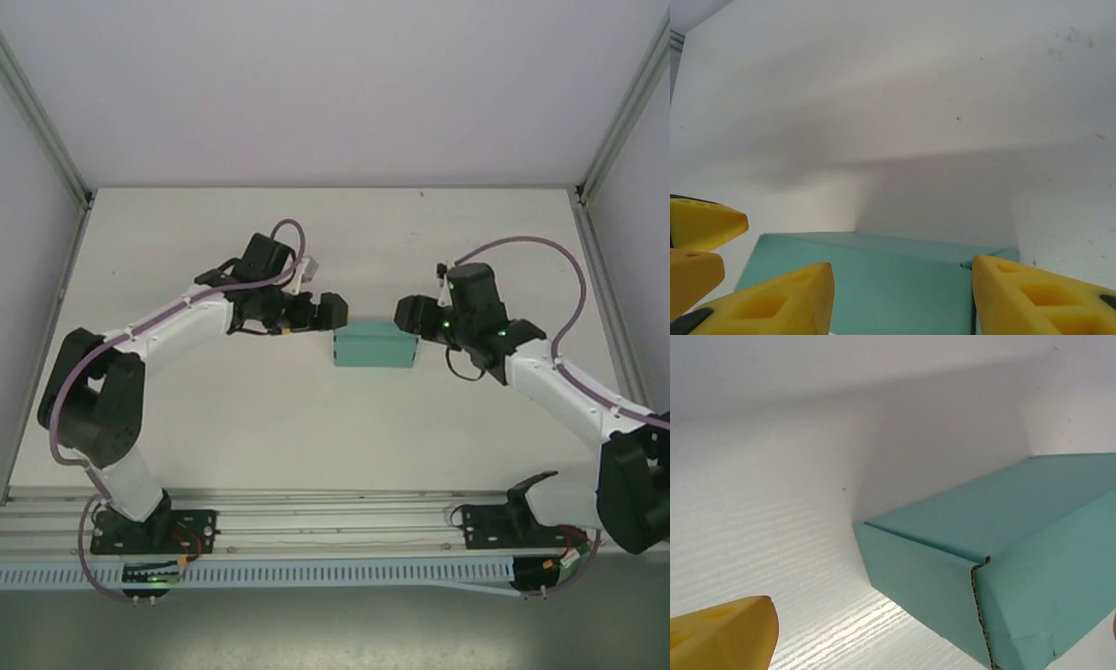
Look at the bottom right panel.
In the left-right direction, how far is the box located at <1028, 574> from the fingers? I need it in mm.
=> Right 28 mm
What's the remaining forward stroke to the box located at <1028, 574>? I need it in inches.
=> 0.8 in
